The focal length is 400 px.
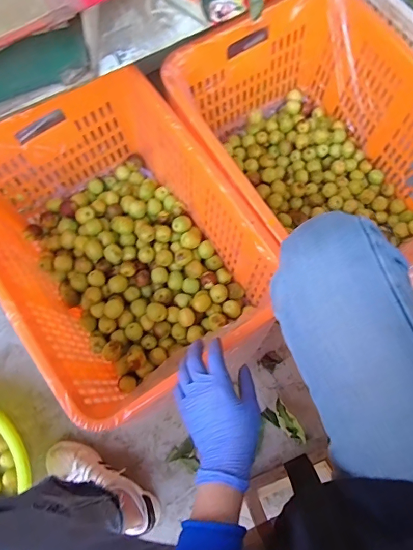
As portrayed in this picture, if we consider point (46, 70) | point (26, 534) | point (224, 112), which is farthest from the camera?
point (224, 112)

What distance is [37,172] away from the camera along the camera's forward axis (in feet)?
2.575

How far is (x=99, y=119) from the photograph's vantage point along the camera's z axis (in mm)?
784

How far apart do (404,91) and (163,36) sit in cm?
42.1

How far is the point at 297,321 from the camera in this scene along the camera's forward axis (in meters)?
0.404

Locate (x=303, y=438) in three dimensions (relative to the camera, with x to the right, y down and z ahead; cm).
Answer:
(18.4, 31.2, 72.8)

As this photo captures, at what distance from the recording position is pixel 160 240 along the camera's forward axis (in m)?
0.797

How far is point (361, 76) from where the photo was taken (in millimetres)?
792

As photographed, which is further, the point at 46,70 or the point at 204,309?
the point at 204,309

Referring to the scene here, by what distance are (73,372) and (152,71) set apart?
508mm

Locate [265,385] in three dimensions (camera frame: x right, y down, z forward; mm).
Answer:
(119, 225, 784)

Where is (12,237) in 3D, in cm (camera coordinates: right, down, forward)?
(-36.6, -6.9, 76.6)

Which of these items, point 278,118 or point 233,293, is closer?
point 233,293

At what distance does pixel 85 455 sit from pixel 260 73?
2.706ft

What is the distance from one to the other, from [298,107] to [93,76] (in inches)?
18.71

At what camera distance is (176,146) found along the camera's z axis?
68.1 centimetres

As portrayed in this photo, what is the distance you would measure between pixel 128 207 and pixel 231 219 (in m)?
0.276

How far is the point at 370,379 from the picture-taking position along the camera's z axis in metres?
0.368

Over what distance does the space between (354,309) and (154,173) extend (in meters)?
0.641

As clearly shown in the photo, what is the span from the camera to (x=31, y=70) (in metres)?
0.611

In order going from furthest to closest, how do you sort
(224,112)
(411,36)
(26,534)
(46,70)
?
(224,112) > (411,36) > (46,70) > (26,534)

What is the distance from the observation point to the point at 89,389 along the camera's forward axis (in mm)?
603

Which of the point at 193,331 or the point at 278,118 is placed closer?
the point at 193,331
